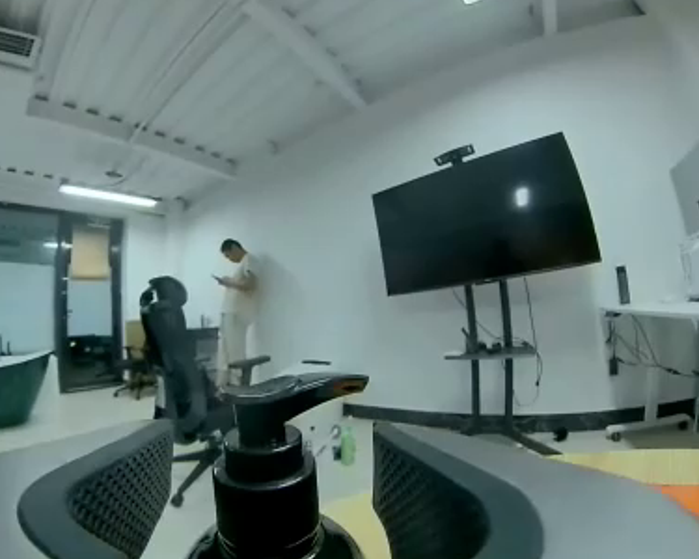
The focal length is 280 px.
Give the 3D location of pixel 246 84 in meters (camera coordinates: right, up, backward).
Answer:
(-1.083, 2.375, -2.831)

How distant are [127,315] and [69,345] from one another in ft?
4.086

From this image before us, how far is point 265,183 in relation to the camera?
13.398ft

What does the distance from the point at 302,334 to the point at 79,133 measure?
3.866 m

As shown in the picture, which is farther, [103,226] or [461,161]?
[103,226]

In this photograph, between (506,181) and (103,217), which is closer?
(506,181)

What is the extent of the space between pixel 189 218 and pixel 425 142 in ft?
14.709

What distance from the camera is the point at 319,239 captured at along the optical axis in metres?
3.570

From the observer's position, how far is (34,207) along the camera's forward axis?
9.604 ft

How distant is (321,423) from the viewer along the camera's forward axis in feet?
8.852

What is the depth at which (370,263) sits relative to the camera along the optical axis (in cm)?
325.2

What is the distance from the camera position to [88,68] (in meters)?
1.655

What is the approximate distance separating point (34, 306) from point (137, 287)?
6.575 ft

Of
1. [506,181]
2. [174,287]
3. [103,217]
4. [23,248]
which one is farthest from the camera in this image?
[103,217]

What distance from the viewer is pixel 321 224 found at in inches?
140.68

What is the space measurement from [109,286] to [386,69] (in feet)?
18.955

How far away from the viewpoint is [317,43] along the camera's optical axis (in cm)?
250.2

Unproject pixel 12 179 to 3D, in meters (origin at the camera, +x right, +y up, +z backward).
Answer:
(-5.441, 1.827, -2.353)

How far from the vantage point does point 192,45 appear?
2.024m

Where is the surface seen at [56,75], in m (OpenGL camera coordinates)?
(-2.783, 2.235, -1.464)

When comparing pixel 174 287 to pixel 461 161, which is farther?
pixel 461 161

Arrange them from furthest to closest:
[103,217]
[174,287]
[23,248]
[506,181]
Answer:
[103,217]
[23,248]
[506,181]
[174,287]

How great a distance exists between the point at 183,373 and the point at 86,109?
11.401 ft
